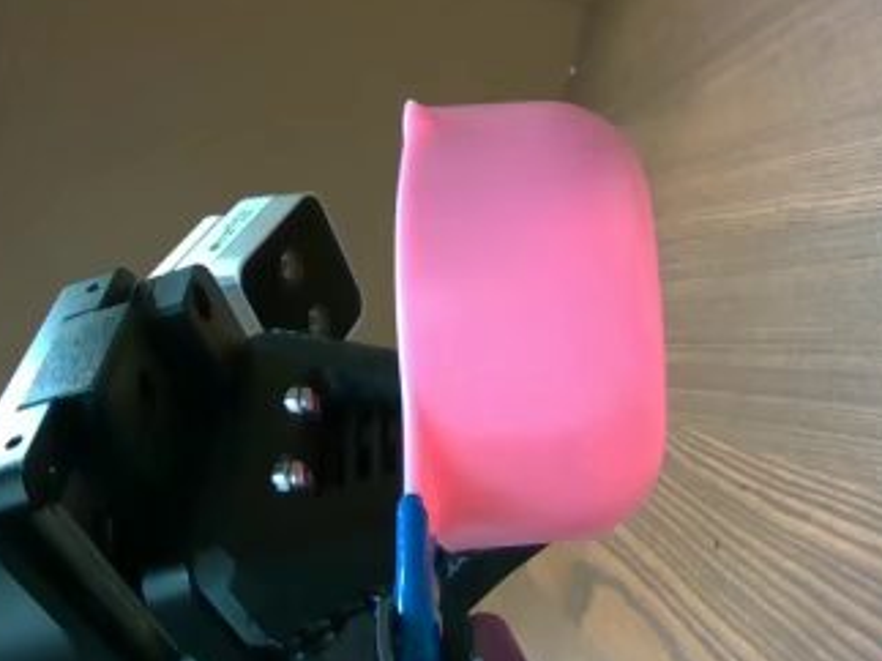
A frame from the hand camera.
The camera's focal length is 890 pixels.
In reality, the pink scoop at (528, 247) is 0.03 m wide.
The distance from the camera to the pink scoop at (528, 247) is 0.12 m.
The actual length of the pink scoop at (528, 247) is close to 0.06 m.
